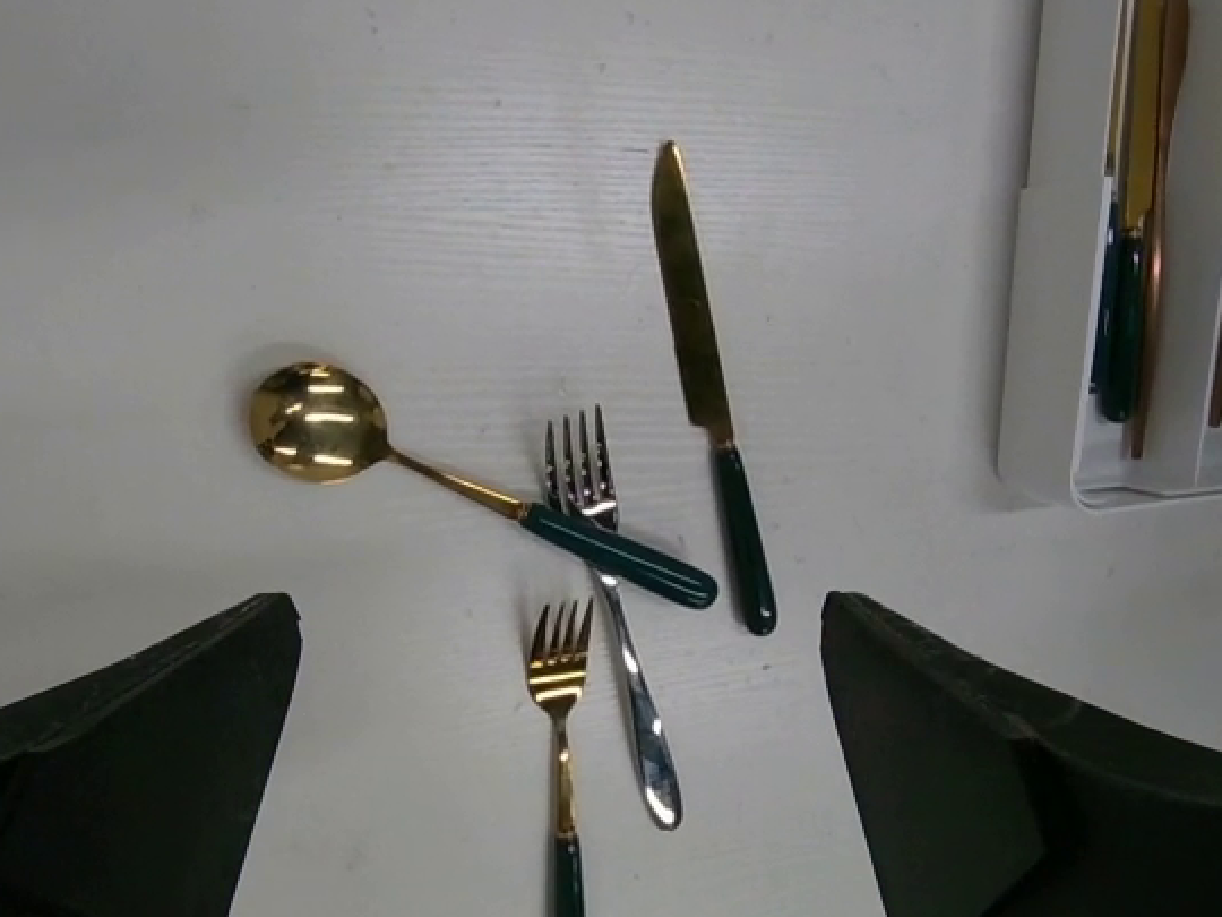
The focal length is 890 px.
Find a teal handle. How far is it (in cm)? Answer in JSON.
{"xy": [664, 576], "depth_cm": 33.7}
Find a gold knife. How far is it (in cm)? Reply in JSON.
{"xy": [695, 338], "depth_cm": 33.7}
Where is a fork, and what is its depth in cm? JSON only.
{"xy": [560, 655], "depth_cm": 34.6}
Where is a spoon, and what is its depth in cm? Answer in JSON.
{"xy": [317, 422], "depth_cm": 28.7}
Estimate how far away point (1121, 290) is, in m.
0.39
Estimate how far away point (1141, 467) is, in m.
0.41
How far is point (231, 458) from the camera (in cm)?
29.4
